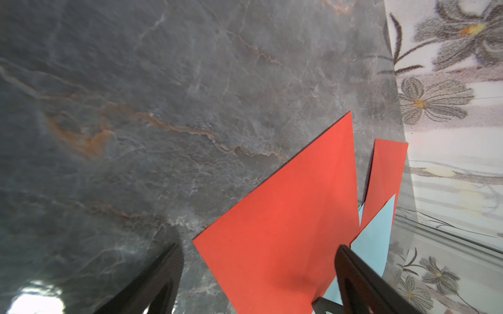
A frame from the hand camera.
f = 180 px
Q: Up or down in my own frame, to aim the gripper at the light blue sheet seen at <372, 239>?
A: Down.
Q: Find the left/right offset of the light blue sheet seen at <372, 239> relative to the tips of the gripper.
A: 20.8 centimeters to the right.
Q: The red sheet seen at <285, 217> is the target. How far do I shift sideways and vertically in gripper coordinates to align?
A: 2.6 centimeters to the right and 2.5 centimeters down.
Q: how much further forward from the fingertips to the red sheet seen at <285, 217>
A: 5.0 centimeters.
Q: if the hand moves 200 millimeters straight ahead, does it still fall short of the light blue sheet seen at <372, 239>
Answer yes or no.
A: No.
